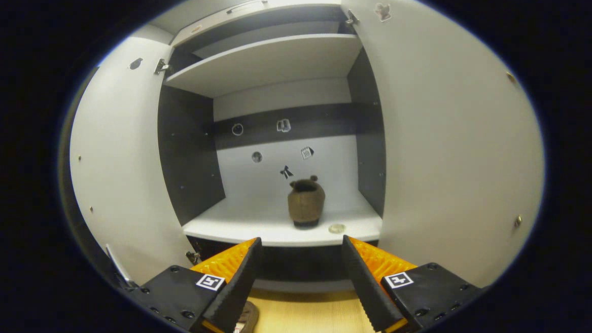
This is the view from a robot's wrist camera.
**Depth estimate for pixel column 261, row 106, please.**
523 millimetres from the camera.

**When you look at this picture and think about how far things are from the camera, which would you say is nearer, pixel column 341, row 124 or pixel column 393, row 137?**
Looks like pixel column 393, row 137.

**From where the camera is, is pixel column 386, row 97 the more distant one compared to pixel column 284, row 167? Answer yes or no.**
no

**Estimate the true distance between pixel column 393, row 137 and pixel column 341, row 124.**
Looks like 314 millimetres.

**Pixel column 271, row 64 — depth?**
Its depth is about 338 millimetres.

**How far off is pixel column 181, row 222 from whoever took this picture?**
The depth is 304 millimetres.

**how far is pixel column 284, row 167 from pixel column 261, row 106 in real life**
I'd say 254 millimetres.

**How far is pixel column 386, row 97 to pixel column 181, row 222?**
Estimated: 517 millimetres.

